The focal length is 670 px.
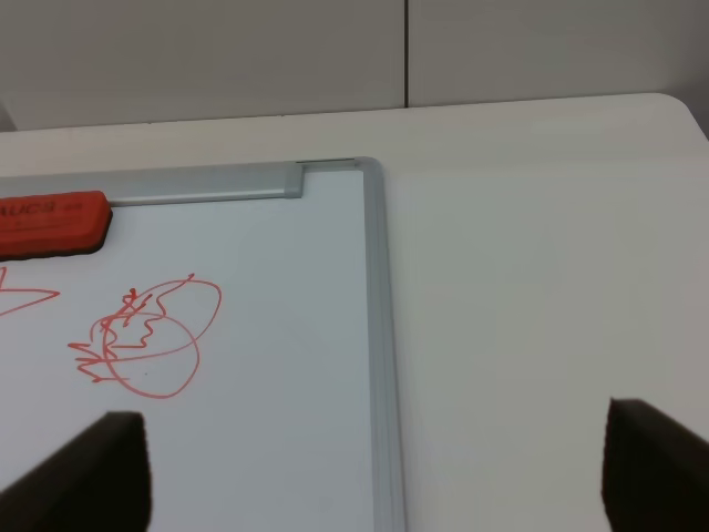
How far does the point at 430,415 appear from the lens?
42.5 centimetres

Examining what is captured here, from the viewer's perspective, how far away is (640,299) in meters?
0.48

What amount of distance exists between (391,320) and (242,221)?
0.17 meters

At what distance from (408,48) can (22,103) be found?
0.38 m

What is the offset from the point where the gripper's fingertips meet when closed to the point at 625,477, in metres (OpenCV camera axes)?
(0.040, 0.003, -0.012)

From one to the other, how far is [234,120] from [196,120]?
0.04 metres

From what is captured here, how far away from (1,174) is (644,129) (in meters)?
0.60

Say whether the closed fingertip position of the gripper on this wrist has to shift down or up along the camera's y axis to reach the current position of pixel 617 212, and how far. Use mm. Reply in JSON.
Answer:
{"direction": "up", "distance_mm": 74}

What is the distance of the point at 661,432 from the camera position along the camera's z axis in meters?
0.10

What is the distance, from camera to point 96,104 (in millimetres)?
672

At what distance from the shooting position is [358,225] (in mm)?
548

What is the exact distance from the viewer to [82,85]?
65.6cm

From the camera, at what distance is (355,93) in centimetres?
66.6

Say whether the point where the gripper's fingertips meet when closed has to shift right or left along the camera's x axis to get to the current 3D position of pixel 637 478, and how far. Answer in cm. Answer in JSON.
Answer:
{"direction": "right", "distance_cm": 4.1}

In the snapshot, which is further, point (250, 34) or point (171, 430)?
point (250, 34)

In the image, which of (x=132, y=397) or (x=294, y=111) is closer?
(x=132, y=397)

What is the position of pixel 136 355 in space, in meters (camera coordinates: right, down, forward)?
(-0.153, 0.061, 0.471)

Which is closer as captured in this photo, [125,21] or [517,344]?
[517,344]

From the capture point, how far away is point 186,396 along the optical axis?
1.457ft

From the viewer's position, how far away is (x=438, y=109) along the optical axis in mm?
668

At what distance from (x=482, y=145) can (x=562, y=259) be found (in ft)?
0.52

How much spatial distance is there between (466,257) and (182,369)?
225 millimetres

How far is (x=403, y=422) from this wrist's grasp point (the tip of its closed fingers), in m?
0.31

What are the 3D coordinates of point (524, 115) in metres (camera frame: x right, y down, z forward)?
(0.160, -0.146, 0.650)

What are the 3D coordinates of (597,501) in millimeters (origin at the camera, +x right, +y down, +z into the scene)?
(42, 41, 118)
